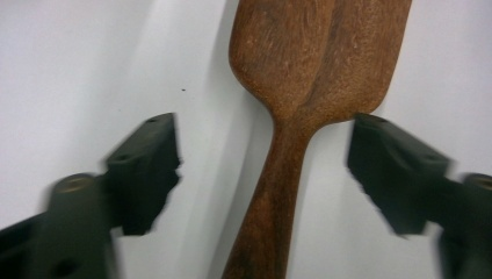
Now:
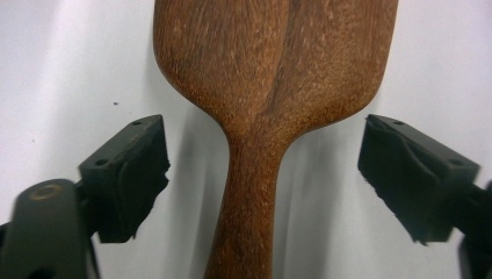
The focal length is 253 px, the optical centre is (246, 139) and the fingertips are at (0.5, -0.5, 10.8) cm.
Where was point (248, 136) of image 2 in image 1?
[290, 120]
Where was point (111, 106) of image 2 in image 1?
[180, 91]
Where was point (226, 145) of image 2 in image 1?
[271, 127]
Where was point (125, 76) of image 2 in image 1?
[193, 70]
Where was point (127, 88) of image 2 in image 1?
[193, 80]
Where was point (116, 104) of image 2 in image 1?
[184, 90]
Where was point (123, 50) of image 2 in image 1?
[194, 51]
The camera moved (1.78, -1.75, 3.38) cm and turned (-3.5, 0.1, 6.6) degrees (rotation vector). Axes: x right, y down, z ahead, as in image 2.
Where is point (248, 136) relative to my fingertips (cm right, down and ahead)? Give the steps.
In image 1: (290, 120)
Lens distortion: small
Corrected for the turn = (290, 120) rotated by (3.5, -0.1, -6.6) degrees = (286, 99)
Disparity in x = 286 - 248 = 38 px
Pixels from centre = 286 - 246 = 40 px
Depth = (focal length * move right - pixels from centre * move ahead) / disparity = (253 * 1.78 - 40 * 3.38) / 38 = (450.34 - 135.2) / 38 = 315.14 / 38 = 8.3 cm
Right of the camera = (x - centre x) * depth / focal length = (248 - 246) * 8.3 / 253 = 0.1 cm
Down from the camera = (y - centre y) * depth / focal length = (136 - 139) * 8.3 / 253 = -0.1 cm
From the fingertips = (right, down, depth) - fingertips = (0.1, -0.1, 8.3) - (0.5, -0.5, 10.8) = (-0.4, 0.4, -2.5) cm
Is that point where the fingertips would close? yes
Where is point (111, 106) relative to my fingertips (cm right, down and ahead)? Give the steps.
In image 1: (180, 91)
Lens distortion: small
Corrected for the turn = (180, 91) rotated by (3.5, -0.1, -6.6) degrees = (173, 83)
Disparity in x = 173 - 111 = 62 px
Pixels from centre = 173 - 246 = -73 px
Depth = (focal length * move right - pixels from centre * move ahead) / disparity = (253 * 1.78 - (-73) * 3.38) / 62 = (450.34 - (-246.74)) / 62 = 697.08 / 62 = 11.2 cm
Right of the camera = (x - centre x) * depth / focal length = (111 - 246) * 11.2 / 253 = -6.0 cm
Down from the camera = (y - centre y) * depth / focal length = (106 - 139) * 11.2 / 253 = -1.5 cm
From the fingertips = (right, down, depth) - fingertips = (-6.0, -1.5, 11.2) - (0.5, -0.5, 10.8) = (-6.5, -1.0, 0.4) cm
Is that point where the fingertips would close? no
